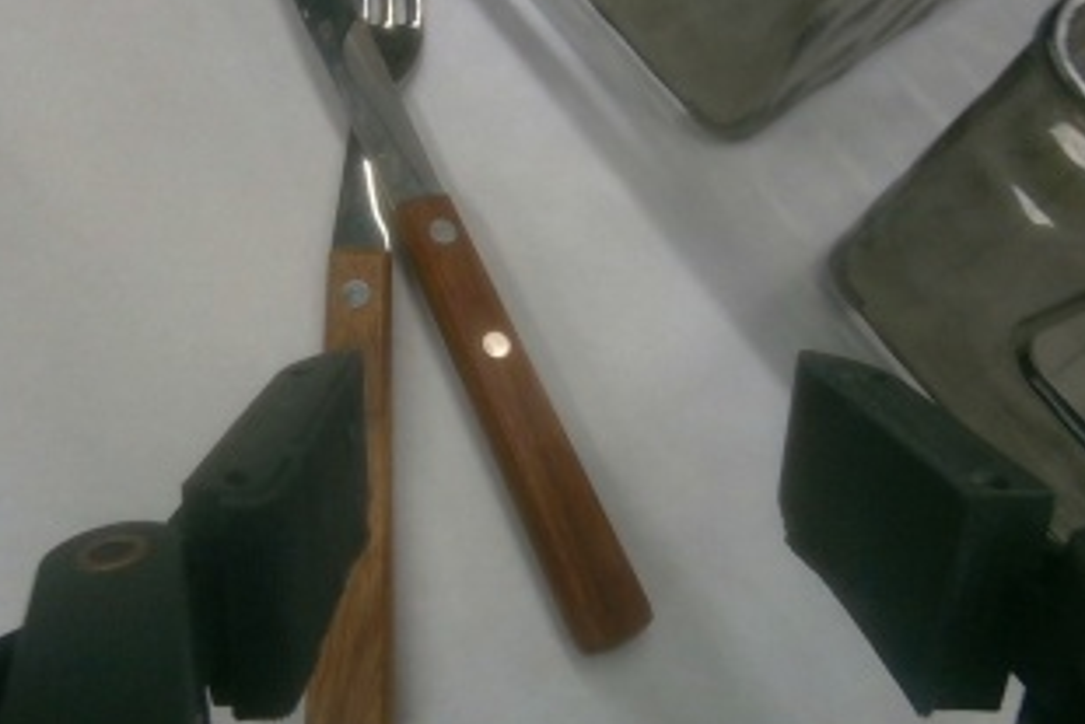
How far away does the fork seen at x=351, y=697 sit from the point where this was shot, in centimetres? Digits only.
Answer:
13.9
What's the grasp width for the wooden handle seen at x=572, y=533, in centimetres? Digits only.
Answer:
1.5
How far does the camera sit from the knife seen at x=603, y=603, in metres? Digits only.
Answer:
0.142
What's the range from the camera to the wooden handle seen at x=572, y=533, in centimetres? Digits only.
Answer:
14.6
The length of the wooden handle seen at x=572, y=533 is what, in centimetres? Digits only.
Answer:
9.8
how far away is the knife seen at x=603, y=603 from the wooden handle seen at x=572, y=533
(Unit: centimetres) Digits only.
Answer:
1.4
